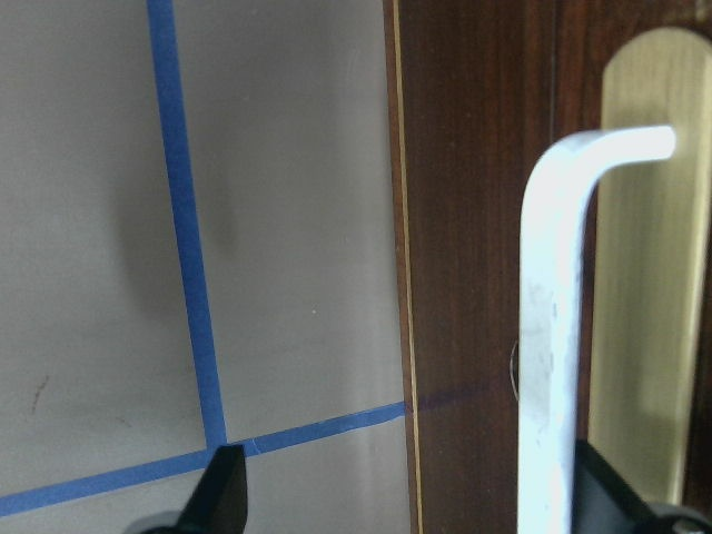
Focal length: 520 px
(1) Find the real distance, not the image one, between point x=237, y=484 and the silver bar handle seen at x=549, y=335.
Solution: 88 millimetres
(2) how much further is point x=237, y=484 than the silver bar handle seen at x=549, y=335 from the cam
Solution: 21 millimetres
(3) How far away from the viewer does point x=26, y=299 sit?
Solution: 219 millimetres
